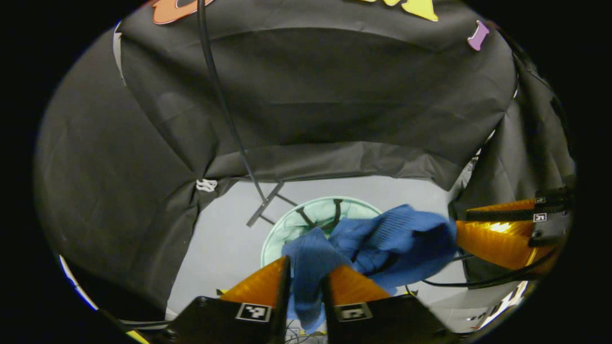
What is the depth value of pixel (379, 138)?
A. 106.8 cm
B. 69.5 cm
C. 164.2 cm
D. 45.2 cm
B
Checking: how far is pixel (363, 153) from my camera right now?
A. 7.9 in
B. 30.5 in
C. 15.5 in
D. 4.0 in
B
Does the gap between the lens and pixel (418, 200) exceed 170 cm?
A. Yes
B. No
B
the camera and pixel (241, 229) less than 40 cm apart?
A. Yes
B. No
B
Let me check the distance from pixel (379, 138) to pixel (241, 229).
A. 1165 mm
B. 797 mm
B
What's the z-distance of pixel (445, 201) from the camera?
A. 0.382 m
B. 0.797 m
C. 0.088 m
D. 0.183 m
B
